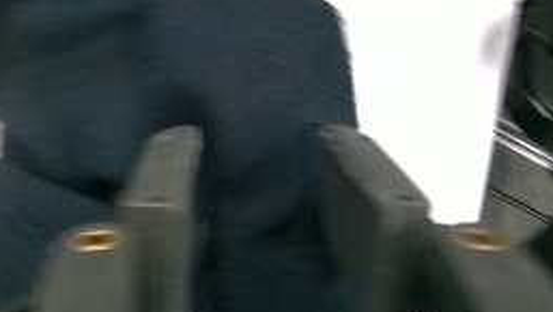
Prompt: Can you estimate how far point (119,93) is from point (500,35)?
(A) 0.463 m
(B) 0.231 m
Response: B

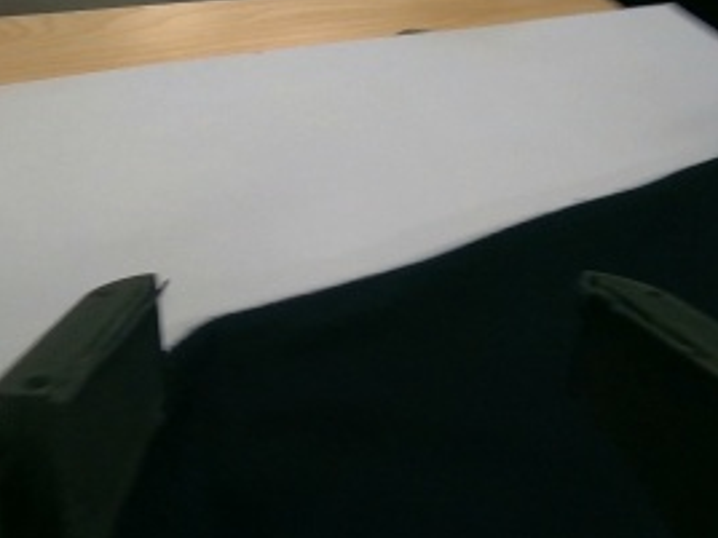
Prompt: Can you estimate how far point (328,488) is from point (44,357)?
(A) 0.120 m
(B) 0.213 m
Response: A

